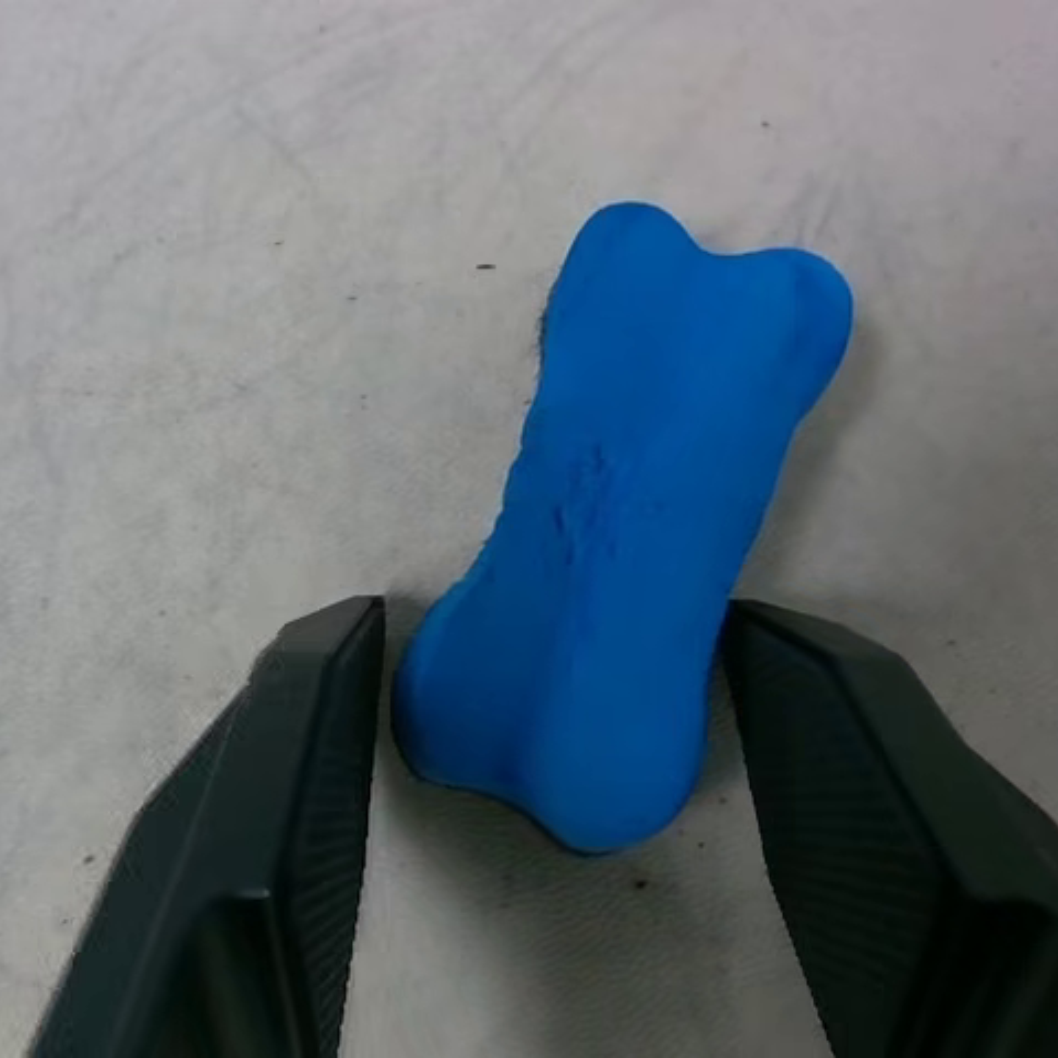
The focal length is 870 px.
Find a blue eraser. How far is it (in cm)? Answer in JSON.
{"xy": [556, 673], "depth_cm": 8.9}
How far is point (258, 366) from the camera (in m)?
0.121
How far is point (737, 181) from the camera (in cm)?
12.4
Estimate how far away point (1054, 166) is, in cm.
11.9
